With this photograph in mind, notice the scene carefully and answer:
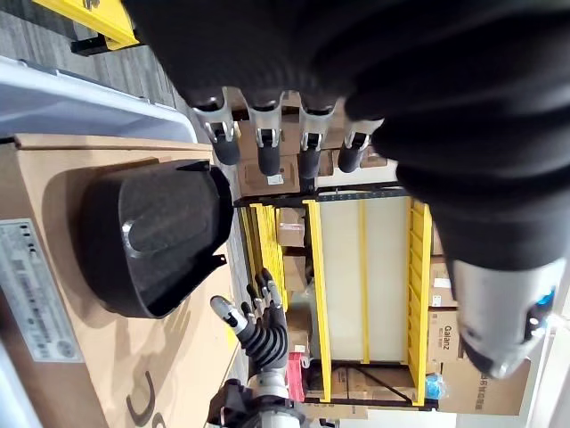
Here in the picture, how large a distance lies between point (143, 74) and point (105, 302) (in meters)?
0.925

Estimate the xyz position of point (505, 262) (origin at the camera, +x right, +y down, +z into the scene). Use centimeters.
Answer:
(6.1, 0.9, 7.9)

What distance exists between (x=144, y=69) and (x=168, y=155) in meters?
0.773

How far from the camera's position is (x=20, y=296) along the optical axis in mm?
201

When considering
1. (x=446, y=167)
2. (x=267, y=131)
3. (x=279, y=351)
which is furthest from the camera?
(x=279, y=351)

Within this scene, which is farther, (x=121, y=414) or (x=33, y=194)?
(x=121, y=414)

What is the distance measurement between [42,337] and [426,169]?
0.281 m

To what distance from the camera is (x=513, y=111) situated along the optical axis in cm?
5.1

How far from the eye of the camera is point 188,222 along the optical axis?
348 millimetres

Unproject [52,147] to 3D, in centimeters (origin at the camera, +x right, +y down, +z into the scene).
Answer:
(-16.4, -5.6, 19.3)

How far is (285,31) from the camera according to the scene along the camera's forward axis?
62 millimetres

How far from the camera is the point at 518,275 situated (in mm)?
81

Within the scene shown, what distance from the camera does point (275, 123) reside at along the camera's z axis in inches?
5.95

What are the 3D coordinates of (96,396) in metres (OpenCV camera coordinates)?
(-0.158, 0.136, 0.228)

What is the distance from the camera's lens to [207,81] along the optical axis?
3.25 inches

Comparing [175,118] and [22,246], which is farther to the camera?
[175,118]

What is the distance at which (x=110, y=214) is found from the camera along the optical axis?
208mm

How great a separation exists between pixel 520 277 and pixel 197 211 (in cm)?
34.8

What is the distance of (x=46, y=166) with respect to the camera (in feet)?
0.620

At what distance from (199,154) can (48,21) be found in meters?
0.566

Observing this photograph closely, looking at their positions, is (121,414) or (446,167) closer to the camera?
(446,167)

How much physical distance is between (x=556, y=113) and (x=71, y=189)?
0.863 feet

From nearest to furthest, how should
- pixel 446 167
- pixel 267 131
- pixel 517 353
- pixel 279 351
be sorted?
pixel 446 167 → pixel 517 353 → pixel 267 131 → pixel 279 351
